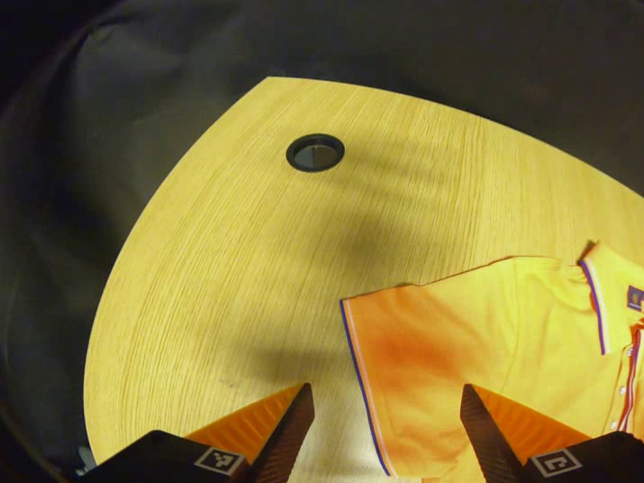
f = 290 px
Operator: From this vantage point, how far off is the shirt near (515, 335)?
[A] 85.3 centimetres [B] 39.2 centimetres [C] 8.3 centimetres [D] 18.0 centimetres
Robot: D
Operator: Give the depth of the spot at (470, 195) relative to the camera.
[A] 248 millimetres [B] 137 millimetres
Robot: A
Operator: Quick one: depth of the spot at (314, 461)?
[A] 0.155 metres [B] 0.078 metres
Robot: A
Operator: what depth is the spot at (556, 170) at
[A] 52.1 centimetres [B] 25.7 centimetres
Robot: B
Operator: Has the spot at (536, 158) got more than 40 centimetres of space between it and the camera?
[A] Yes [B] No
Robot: B
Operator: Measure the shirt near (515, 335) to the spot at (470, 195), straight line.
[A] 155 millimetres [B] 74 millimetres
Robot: A
